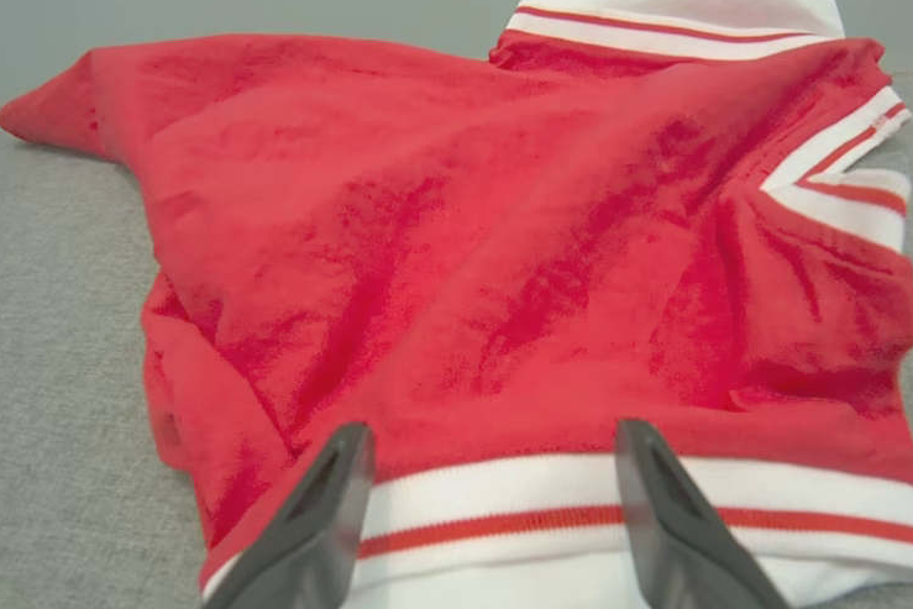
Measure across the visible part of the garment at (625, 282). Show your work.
Actual size ≈ 22.2 cm
Endpoints: (152, 427), (910, 196)
Apparent size = √((910 − 152)² + (427 − 196)²) = 792 px
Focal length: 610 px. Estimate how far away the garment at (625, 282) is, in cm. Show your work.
Depth = focal length × actual size / apparent size = 610 × 22.2 / 792 = 17.1 cm
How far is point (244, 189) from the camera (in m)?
0.19
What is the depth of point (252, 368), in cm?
16.0
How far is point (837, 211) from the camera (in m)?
0.17
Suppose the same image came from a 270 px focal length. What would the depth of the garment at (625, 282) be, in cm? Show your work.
Depth = focal length × actual size / apparent size = 270 × 22.2 / 792 = 7.6 cm
